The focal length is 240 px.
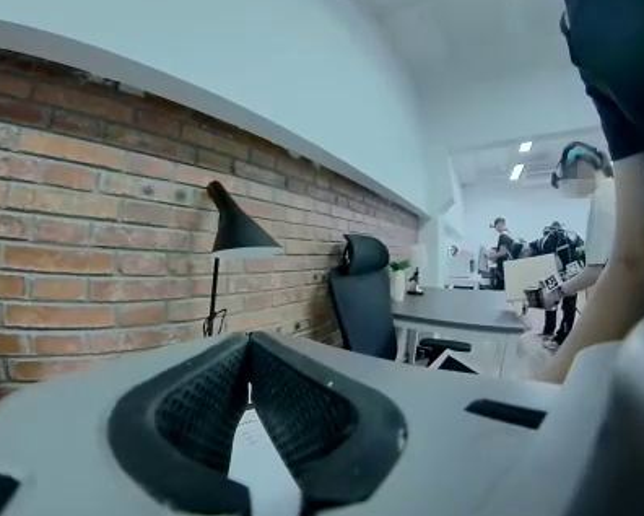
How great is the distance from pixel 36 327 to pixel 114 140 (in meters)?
0.45

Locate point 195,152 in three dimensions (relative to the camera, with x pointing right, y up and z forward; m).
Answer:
(-0.328, 0.282, 0.554)

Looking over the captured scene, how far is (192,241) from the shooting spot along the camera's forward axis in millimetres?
573

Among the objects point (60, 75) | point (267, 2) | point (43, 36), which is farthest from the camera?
point (267, 2)

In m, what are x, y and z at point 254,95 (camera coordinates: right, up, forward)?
(-0.157, 0.429, 0.542)

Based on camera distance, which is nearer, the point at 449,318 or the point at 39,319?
the point at 39,319

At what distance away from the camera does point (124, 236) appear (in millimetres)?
422

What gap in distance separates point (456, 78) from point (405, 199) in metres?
1.90

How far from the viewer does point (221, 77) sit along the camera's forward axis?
0.45 m

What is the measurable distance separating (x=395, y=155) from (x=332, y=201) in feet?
2.34

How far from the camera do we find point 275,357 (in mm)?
94

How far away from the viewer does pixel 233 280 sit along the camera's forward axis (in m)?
0.70

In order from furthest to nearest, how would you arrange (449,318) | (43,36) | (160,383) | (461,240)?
(461,240) > (449,318) > (43,36) > (160,383)

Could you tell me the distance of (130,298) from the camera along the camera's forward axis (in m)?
0.45

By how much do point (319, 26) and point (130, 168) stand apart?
1.02 meters

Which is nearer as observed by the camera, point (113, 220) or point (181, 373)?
point (181, 373)

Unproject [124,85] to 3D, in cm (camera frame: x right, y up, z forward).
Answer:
(-44.5, 40.6, 36.0)

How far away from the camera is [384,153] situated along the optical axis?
4.492ft

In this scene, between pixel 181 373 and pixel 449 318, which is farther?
pixel 449 318

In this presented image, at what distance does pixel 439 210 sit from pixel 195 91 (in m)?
2.62

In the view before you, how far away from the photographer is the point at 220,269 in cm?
65.3

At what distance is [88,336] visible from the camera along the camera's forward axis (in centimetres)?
36.8

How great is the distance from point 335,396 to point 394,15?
271.1 cm
